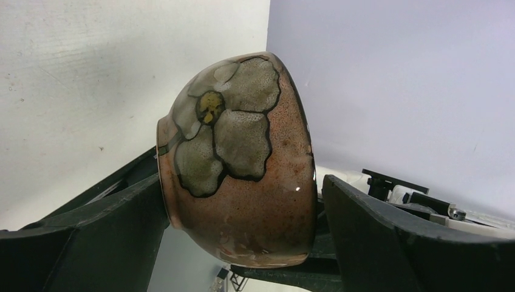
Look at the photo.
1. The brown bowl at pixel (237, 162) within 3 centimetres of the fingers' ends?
Nope
